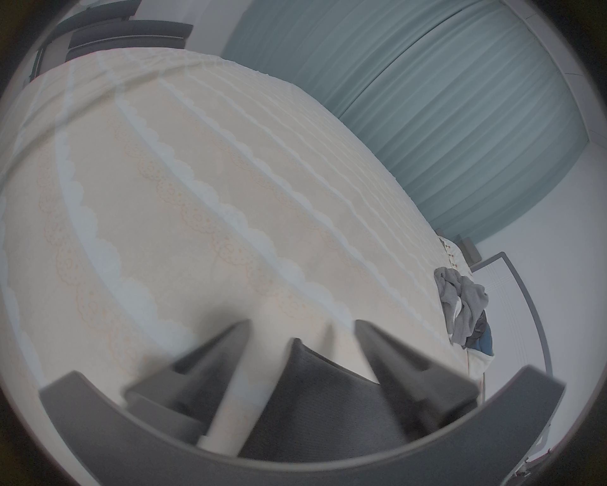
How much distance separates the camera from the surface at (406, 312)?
About 19.2 centimetres

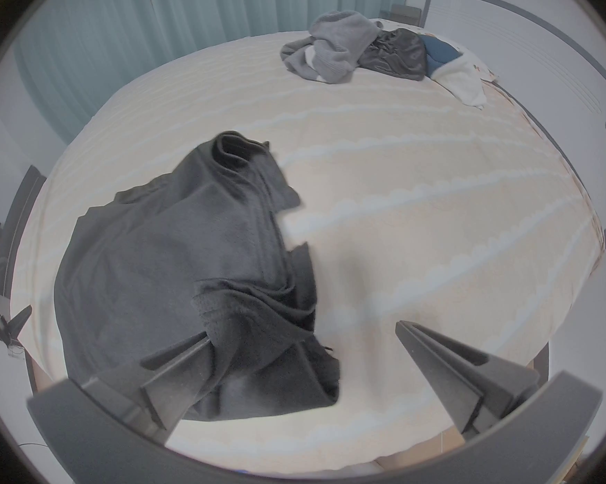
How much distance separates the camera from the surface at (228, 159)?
About 14.2 centimetres

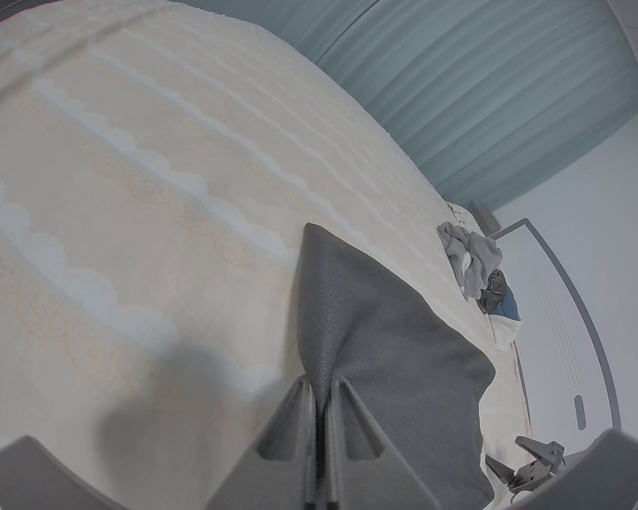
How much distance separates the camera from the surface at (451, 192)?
About 144.5 centimetres

